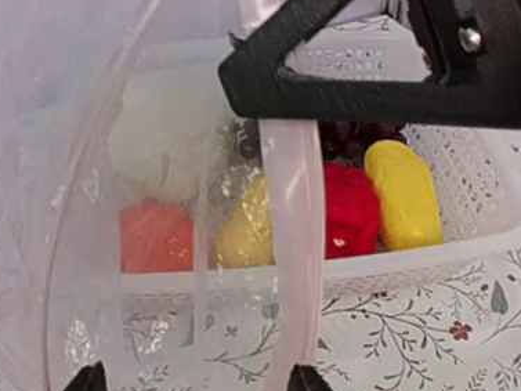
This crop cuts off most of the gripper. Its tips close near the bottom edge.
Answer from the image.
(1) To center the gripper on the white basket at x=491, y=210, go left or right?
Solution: Right, judging by the image.
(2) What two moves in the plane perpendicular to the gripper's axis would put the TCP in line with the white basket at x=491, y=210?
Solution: Move the gripper 8.6 inches right and 3.4 inches down.
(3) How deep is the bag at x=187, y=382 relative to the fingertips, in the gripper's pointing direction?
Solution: 5.8 inches from the fingertips.
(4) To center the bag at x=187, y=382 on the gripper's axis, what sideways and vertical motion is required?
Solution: In the end effector's frame, pointing the fingers straight at the bag at x=187, y=382 calls for a shift of 0.3 inches left and 7.8 inches down.
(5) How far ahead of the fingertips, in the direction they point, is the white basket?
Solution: 7.6 inches more.
